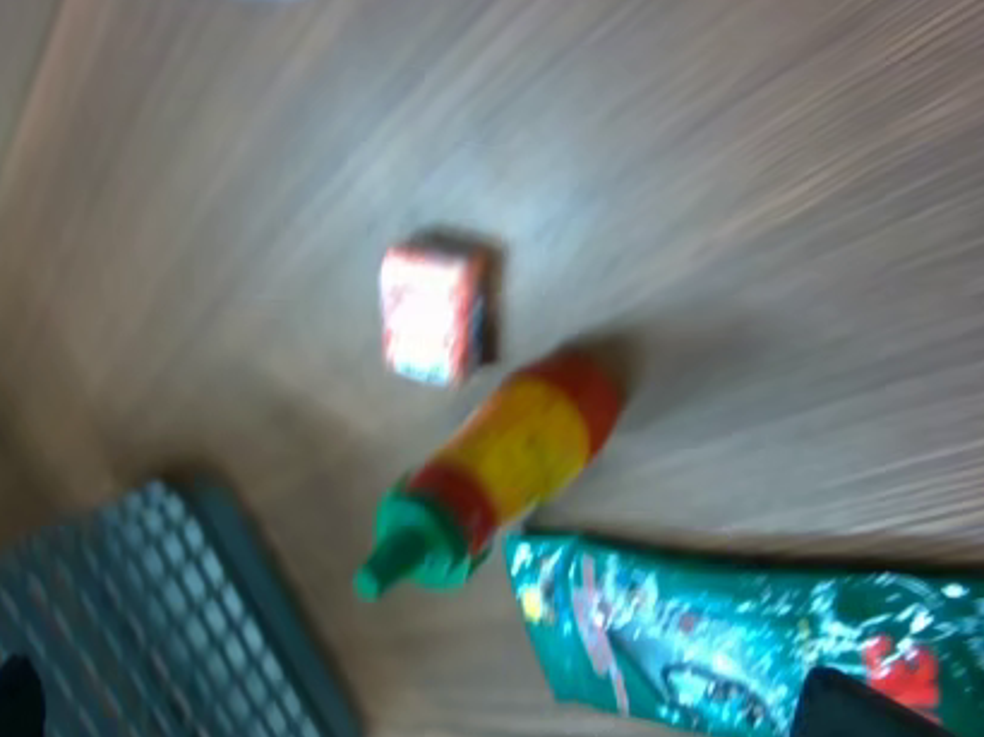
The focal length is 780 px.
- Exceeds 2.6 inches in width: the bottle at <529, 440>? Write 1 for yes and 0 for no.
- 0
